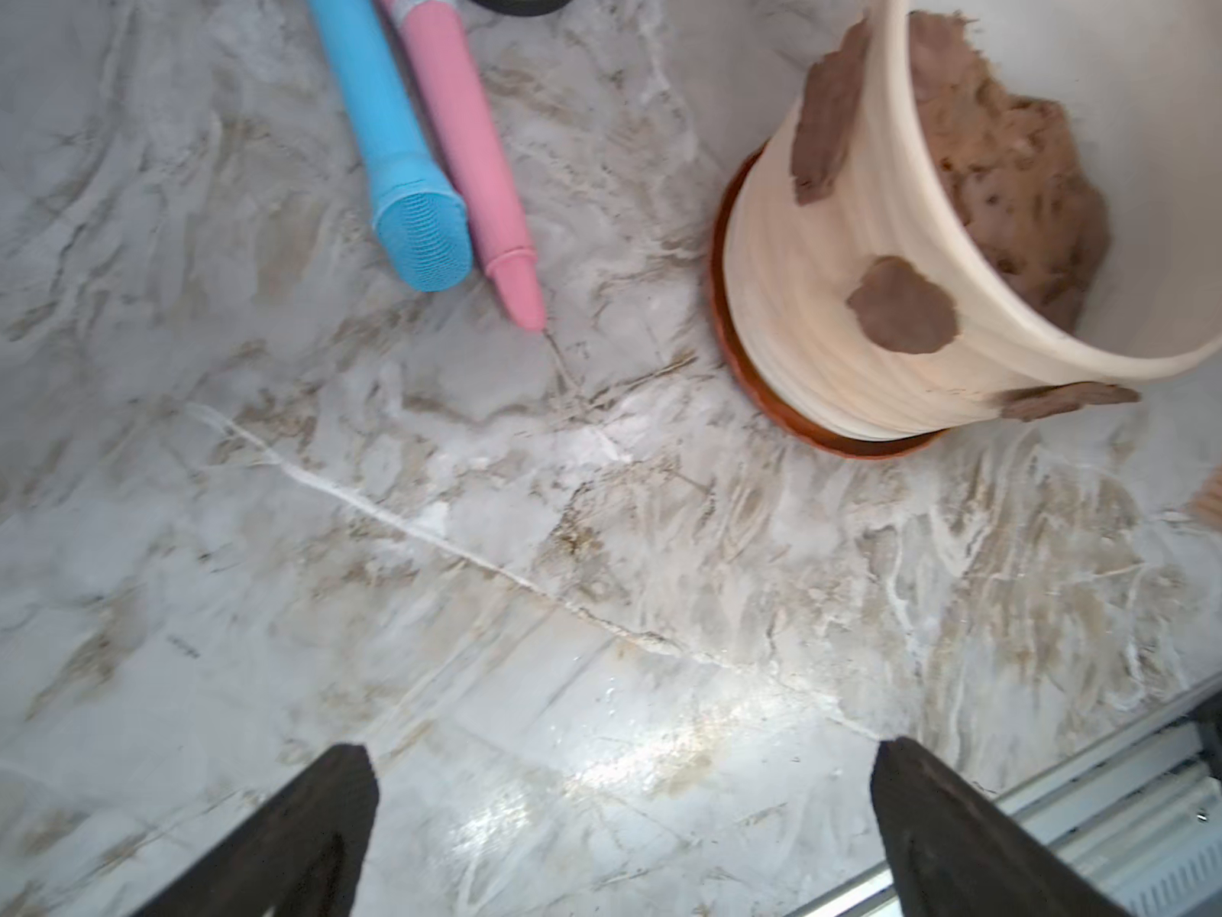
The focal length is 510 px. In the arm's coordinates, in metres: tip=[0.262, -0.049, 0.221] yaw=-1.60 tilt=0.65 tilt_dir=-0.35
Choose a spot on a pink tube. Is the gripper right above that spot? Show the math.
Pink tube: at (439, 43)
Going straight down, the gripper lands at: (540, 626)
Gap right in the image ≈ -0.064 m
Gap up in the image ≈ 0.296 m
Image right, in the arm's axes = (cos(yaw), sin(yaw)) = (cos(-1.60), sin(-1.60)) = (-0.029, -1.000)
Image up, in the arm's axes = (-sin(yaw), cos(yaw)) = (1.000, -0.029)
Move = gap right * image right + gap up * image up = -0.064 * (-0.029, -1.000) + 0.296 * (1.000, -0.029) = (0.298, 0.055) m
Target = tip + move = (0.262, -0.049) + (0.298, 0.055) = (0.560, 0.006) m
Distance to move = sqrt(0.298^2 + 0.055^2) = 0.303 m
Lined up (within 0.02 m)? 0.303 >= 0.02, so no
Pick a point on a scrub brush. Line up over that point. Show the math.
Scrub brush: at (418, 212)
Going straight down, the gripper lands at: (540, 626)
Gap right in the image ≈ -0.069 m
Gap up in the image ≈ 0.198 m
Image right, in the arm's axes = (cos(yaw), sin(yaw)) = (cos(-1.60), sin(-1.60)) = (-0.029, -1.000)
Image up, in the arm's axes = (-sin(yaw), cos(yaw)) = (1.000, -0.029)
Move = gap right * image right + gap up * image up = -0.069 * (-0.029, -1.000) + 0.198 * (1.000, -0.029) = (0.200, 0.063) m
Target = tip + move = (0.262, -0.049) + (0.200, 0.063) = (0.462, 0.014) m
Distance to move = sqrt(0.200^2 + 0.063^2) = 0.210 m
Lined up to begin with (within 0.02 m)? 0.210 >= 0.02, so no
